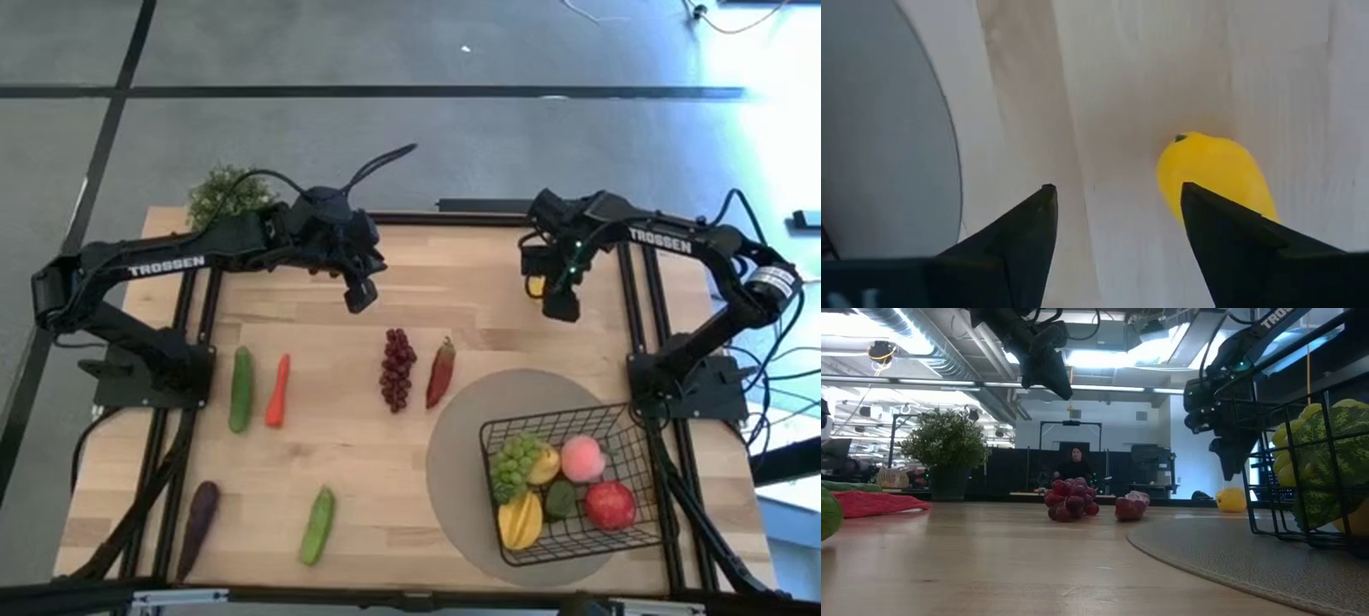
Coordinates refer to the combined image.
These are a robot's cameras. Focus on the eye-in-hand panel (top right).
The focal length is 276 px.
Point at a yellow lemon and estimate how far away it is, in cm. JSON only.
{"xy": [1215, 175], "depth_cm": 13.2}
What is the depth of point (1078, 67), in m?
0.166
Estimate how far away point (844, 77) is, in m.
0.197
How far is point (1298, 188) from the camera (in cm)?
15.5
